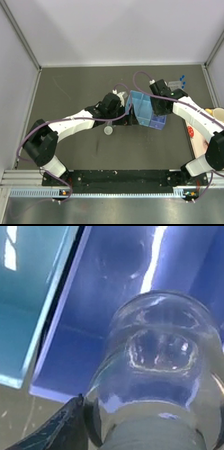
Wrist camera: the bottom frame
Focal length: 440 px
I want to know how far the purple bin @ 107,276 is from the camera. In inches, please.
Approx. 9.7 in
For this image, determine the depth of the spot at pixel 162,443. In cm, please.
Approx. 10.4 cm
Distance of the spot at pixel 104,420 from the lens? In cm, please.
Approx. 12.9 cm
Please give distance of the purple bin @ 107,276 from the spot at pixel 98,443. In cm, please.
Approx. 13.1 cm
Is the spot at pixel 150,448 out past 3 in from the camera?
Yep
